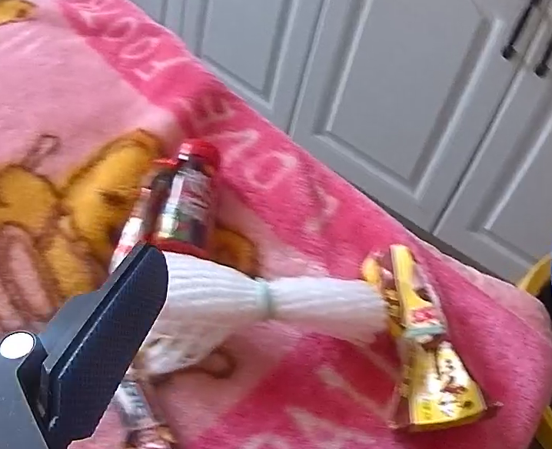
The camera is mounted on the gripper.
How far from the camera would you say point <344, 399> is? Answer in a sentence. The estimated depth of point <344, 399> from the camera is 25.1 cm.
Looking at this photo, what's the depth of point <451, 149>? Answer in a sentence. The range from the camera to point <451, 149> is 84.2 cm.
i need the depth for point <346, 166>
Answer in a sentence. From where the picture was taken, point <346, 166> is about 103.9 cm away.
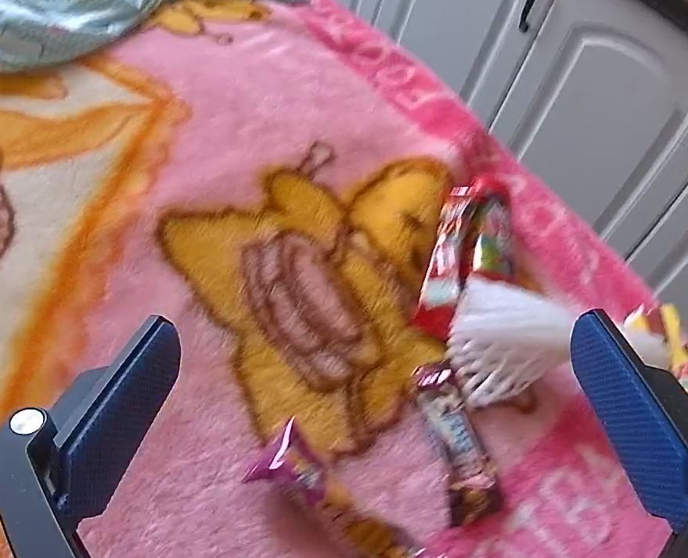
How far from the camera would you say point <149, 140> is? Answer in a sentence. The estimated depth of point <149, 140> from the camera is 29.1 cm.
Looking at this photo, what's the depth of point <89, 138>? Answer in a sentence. The range from the camera to point <89, 138> is 27.6 cm.
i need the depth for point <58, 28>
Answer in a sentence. From where the picture was taken, point <58, 28> is about 30.6 cm away.
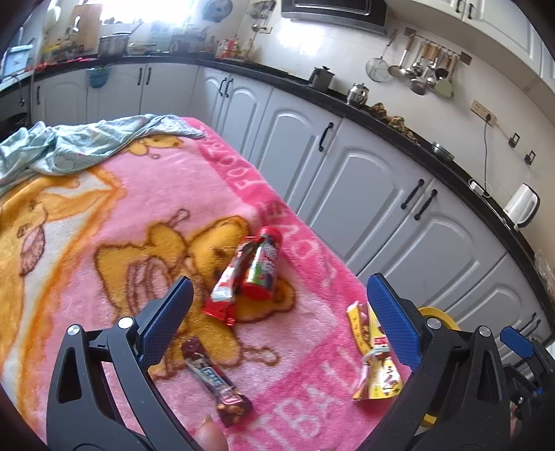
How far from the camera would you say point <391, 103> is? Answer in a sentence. The estimated depth of point <391, 103> from the camera is 98.6 cm.
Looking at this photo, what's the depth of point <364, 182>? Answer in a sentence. The range from the camera to point <364, 182> is 73.4 cm.
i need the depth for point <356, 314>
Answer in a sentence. From where the picture was taken, point <356, 314> is about 22.2 cm away.
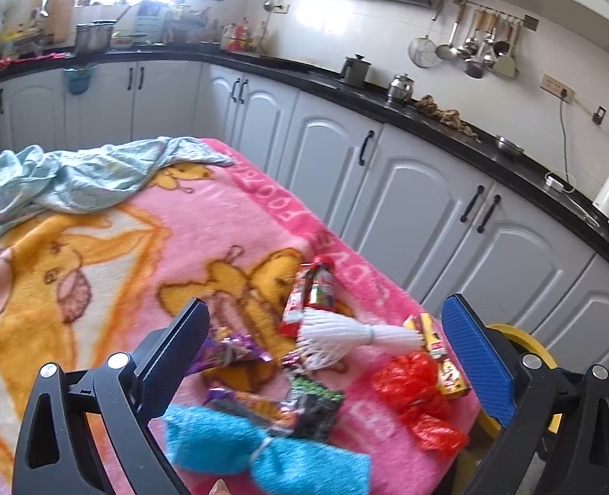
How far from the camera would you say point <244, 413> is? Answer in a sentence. The estimated depth of point <244, 413> from the camera is 20.7 cm.
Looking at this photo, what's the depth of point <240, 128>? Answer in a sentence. The range from the camera to point <240, 128> is 132.3 cm.
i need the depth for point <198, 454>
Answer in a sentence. From where the picture was taken, point <198, 454> is about 15.5 cm away.
